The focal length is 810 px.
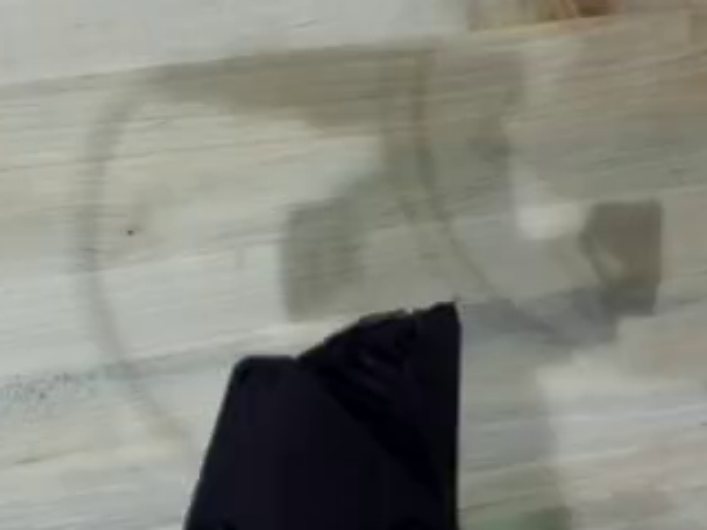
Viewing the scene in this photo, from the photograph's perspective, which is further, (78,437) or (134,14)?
(78,437)

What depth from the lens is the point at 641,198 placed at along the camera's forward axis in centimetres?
41.0

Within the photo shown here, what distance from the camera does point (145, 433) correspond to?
1.398ft

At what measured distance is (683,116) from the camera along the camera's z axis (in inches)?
15.90

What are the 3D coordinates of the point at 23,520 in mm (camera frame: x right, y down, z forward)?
(-164, 129, 432)

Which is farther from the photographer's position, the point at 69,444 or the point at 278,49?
the point at 69,444

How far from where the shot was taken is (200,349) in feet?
1.377

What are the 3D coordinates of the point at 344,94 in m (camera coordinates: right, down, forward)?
(-0.004, -0.084, 0.400)

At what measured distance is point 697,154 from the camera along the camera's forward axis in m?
0.407

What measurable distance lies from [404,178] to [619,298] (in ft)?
0.433

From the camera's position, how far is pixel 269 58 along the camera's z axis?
39.7cm

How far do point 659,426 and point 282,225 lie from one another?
0.762 ft

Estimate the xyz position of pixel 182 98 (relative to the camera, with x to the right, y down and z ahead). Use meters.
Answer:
(-0.080, -0.079, 0.400)

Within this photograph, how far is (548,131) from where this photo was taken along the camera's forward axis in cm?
40.4

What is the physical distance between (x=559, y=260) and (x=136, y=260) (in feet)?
0.700

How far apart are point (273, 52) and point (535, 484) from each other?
26.4cm

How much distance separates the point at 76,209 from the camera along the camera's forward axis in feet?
1.339

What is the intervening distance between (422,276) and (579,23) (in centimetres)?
15.1

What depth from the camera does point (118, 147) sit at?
40.3 centimetres

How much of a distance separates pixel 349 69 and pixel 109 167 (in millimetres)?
124
